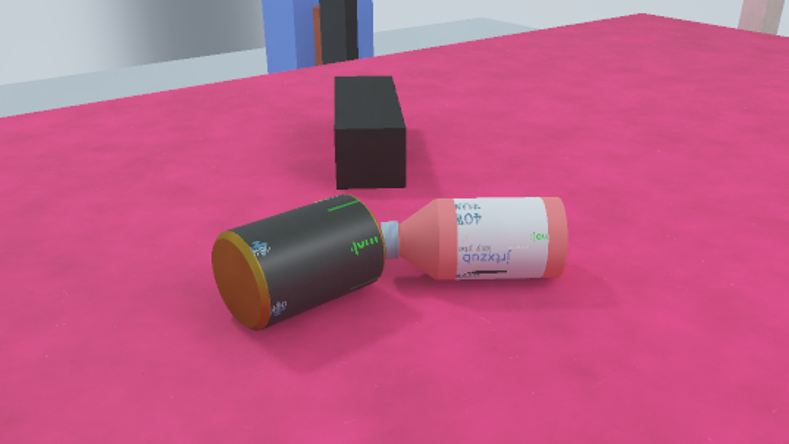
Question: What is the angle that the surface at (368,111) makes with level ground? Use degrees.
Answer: 0

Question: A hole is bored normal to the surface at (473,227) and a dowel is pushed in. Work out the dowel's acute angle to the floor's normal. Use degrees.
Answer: 48

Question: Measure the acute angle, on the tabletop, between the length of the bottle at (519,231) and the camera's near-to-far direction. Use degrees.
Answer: 88

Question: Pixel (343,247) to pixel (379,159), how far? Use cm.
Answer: 25

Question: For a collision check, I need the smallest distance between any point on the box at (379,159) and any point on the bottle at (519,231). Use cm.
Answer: 16

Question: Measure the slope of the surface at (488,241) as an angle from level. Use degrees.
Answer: 68

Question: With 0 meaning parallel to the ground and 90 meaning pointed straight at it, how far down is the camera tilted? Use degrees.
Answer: 25

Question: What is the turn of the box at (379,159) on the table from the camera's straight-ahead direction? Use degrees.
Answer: 4

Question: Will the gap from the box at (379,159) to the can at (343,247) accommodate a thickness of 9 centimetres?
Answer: Yes

